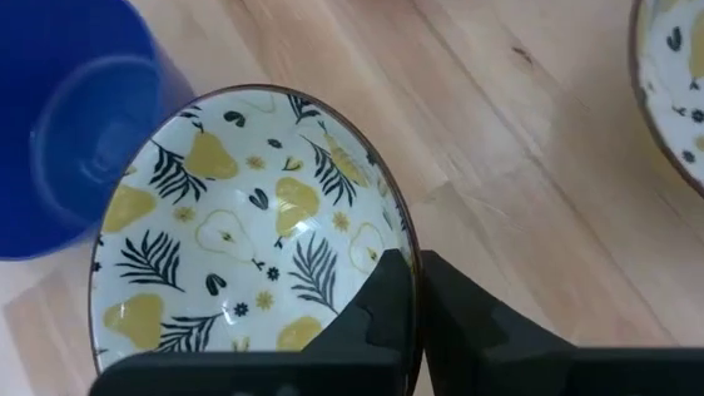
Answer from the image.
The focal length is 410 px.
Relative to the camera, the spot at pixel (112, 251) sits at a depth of six inches.
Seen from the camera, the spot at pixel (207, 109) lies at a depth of five inches.
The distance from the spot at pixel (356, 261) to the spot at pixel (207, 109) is three inches.
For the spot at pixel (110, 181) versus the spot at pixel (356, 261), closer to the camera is the spot at pixel (356, 261).
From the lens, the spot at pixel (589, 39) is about six inches away.
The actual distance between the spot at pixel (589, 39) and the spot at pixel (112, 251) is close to eight inches.
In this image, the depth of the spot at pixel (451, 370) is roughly three inches.
